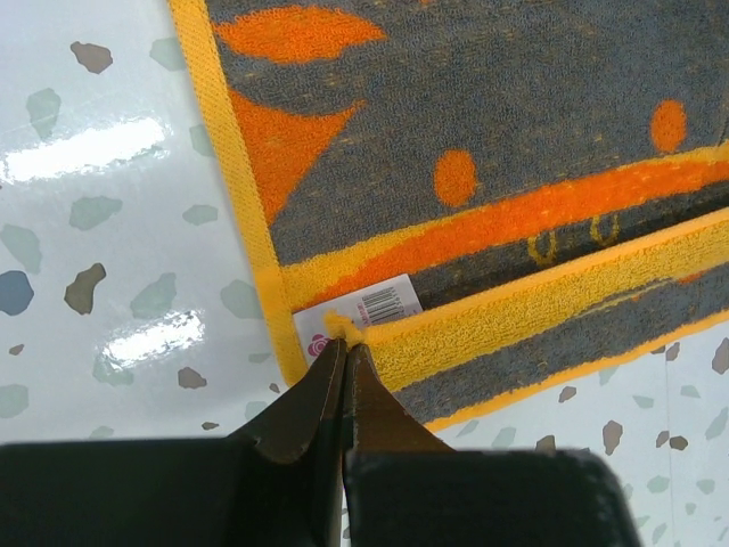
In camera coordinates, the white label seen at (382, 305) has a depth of 6.8 inches.
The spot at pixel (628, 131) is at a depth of 6.9 inches.
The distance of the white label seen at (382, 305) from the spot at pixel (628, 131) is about 4.8 inches.
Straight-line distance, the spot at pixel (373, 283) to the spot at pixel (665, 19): 6.0 inches.
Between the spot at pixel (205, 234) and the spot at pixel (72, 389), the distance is 3.0 inches.
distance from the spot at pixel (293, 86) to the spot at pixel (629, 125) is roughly 5.2 inches
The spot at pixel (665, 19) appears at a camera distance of 6.7 inches.
